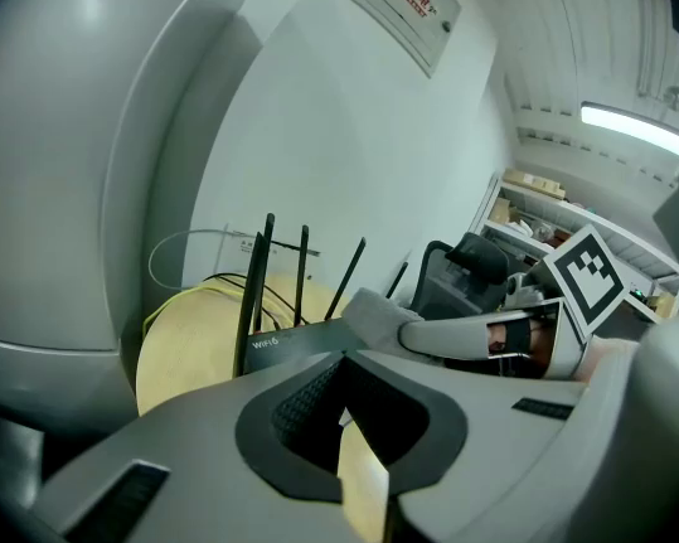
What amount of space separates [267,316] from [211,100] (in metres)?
0.52

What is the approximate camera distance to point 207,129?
1.069 feet

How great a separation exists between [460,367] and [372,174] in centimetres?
63.7

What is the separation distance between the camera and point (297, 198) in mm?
533

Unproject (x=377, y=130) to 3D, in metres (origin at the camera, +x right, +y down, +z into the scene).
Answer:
(0.124, -0.472, 0.529)

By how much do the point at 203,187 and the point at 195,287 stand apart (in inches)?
10.00

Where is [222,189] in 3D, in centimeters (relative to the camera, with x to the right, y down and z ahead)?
(-30.3, -20.5, 42.0)

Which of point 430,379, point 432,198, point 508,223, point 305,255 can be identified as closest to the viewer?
point 430,379

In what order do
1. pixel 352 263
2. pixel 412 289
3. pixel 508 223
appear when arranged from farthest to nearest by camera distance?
pixel 508 223 → pixel 412 289 → pixel 352 263

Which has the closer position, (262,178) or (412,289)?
(262,178)

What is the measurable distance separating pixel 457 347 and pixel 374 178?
0.63 metres

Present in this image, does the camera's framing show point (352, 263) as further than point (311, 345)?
Yes

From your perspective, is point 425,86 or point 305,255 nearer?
point 305,255

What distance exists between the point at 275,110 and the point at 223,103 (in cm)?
12.9

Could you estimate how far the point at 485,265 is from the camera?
32.20 inches

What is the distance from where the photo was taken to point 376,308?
0.619 feet

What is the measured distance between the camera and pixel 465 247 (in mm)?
818

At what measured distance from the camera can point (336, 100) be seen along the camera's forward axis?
42.2 centimetres

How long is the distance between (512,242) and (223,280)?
2516 millimetres

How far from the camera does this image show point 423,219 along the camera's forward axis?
885mm

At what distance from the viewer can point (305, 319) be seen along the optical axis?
17.60 inches

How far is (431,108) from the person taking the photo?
22.44 inches

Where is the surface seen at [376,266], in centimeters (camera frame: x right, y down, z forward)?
(16.9, -2.2, 86.6)
